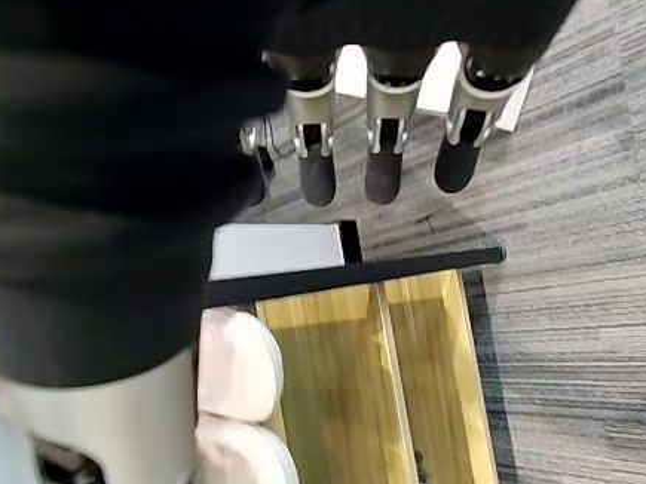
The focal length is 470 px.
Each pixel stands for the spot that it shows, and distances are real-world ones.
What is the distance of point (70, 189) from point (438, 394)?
2.350 ft

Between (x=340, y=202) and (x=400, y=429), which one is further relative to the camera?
(x=340, y=202)

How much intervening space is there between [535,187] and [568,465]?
1.333 ft

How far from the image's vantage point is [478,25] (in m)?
0.074

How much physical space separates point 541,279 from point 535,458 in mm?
274

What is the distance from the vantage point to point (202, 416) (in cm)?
42.5

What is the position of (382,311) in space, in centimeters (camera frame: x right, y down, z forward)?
(7.0, 8.2, 54.7)

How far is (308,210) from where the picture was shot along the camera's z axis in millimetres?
1031

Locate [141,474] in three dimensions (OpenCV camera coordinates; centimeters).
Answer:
(-2.8, 3.6, 6.8)

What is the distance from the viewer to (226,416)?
1.310ft

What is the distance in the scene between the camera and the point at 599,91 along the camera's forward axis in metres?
0.647

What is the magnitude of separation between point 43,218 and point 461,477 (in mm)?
753

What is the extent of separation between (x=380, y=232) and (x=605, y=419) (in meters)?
0.459

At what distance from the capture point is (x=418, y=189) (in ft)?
2.747

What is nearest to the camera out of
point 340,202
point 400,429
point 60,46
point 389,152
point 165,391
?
point 60,46

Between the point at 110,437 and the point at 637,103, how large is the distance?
721 mm

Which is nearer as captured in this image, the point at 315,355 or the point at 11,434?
the point at 11,434

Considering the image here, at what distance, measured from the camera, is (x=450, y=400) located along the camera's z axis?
68.0 cm

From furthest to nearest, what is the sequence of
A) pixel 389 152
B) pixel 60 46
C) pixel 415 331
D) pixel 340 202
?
pixel 340 202
pixel 415 331
pixel 389 152
pixel 60 46

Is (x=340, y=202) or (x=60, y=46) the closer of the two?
(x=60, y=46)

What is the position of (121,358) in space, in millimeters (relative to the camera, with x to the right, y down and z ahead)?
(-26, 15, 58)

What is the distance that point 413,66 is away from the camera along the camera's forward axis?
126mm

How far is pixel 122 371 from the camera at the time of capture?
0.192ft
